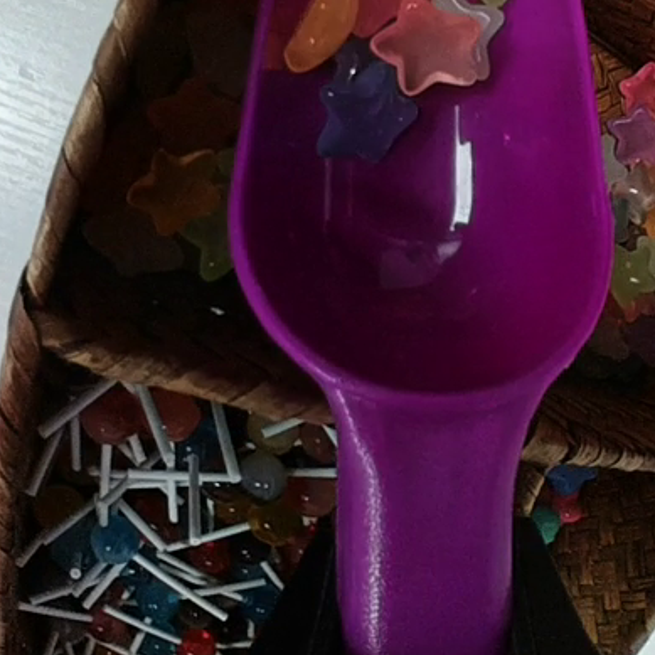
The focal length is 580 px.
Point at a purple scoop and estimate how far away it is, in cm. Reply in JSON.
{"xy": [423, 209], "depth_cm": 10.5}
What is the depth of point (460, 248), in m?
0.102
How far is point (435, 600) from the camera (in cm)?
6.2
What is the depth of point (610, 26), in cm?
15.1
